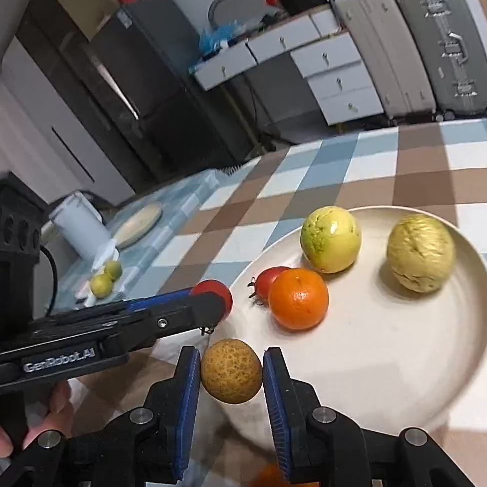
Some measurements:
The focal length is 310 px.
Flicking between left and right images of a stereo camera here, which would appear to jump more: the brown fruit @ [231, 377] or the orange @ [299, 298]?
The brown fruit.

First claim: the orange @ [299, 298] is closer to the camera than the brown fruit @ [231, 377]. Second claim: the brown fruit @ [231, 377] is closer to the camera than the orange @ [299, 298]. Which should be accepted, the second claim or the first claim?
The second claim.

Rotating the picture 90 degrees counterclockwise, which would sit farther right, the brown fruit @ [231, 377] or the tomato @ [217, 284]?
The brown fruit.

